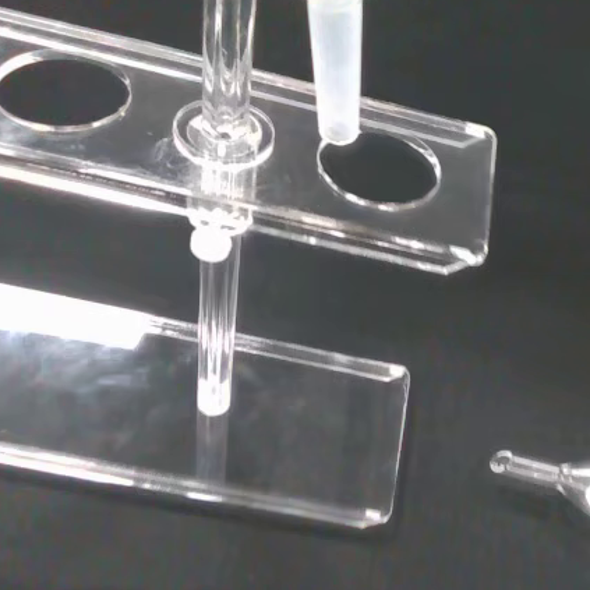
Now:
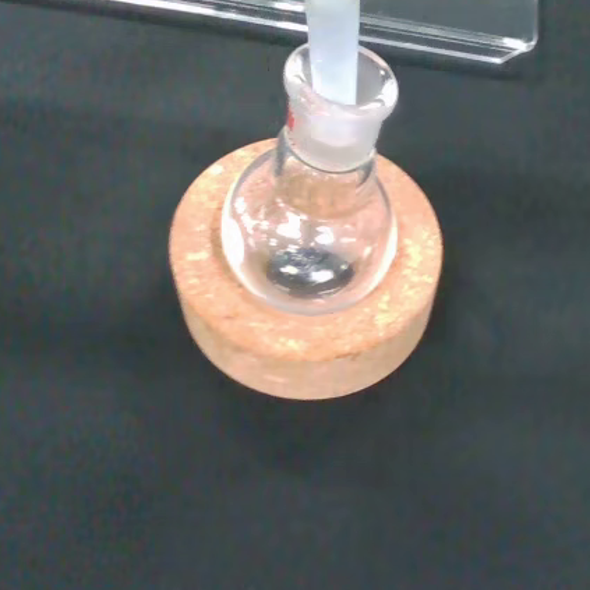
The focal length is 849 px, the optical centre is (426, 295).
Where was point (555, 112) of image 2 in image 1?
[402, 576]
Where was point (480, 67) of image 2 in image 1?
[344, 530]
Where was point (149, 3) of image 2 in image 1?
[81, 475]
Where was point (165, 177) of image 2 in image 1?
out of view
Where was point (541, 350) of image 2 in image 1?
out of view
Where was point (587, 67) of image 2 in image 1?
[433, 529]
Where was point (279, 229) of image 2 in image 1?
out of view
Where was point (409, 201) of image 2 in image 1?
out of view
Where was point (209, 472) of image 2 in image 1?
out of view
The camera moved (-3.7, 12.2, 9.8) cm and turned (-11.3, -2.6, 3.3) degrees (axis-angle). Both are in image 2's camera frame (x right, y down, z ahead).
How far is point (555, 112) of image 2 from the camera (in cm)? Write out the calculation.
In image 1: (402, 576)
Lens distortion: small
Corrected for the turn = (402, 576) rotated by (11.3, 2.6, -3.3) degrees = (452, 399)
Parallax in y = 399 − 112 = 287 px
Pixels from centre = 399 − 295 = 104 px
Depth = (focal length × move down − pixels from centre × move ahead) / parallax = (849 × 12.2 − 104 × 9.8) / 287 = (10357.8 − 1019.2) / 287 = 9338.6 / 287 = 32.5 cm
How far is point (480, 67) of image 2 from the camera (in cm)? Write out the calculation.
In image 1: (344, 530)
Lens distortion: small
Corrected for the turn = (344, 530) rotated by (11.3, 2.6, -3.3) degrees = (393, 360)
Parallax in y = 360 − 67 = 293 px
Pixels from centre = 360 − 295 = 65 px
Depth = (focal length × move down − pixels from centre × move ahead) / parallax = (849 × 12.2 − 65 × 9.8) / 293 = (10357.8 − 637) / 293 = 9720.8 / 293 = 33.2 cm
